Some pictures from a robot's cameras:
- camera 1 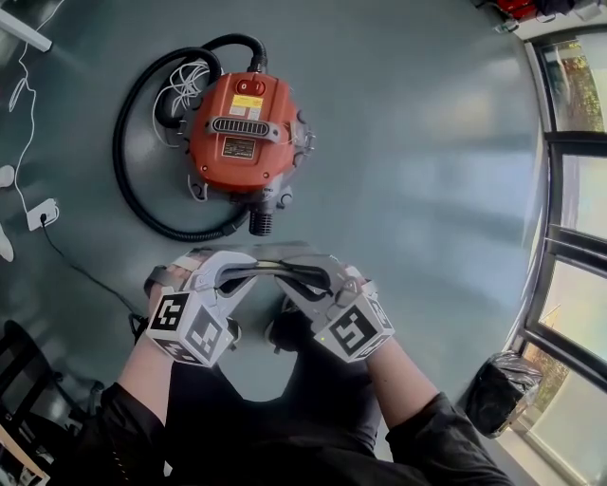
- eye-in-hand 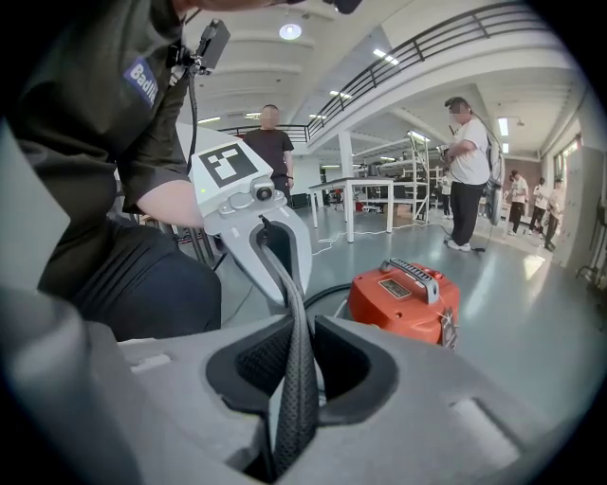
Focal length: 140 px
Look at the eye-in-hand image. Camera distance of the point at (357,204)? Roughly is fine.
about 3.7 m
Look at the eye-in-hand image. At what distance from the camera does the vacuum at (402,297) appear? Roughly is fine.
about 0.2 m
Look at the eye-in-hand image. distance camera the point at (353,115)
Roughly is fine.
about 2.6 m
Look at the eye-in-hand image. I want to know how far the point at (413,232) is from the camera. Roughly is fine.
about 1.6 m
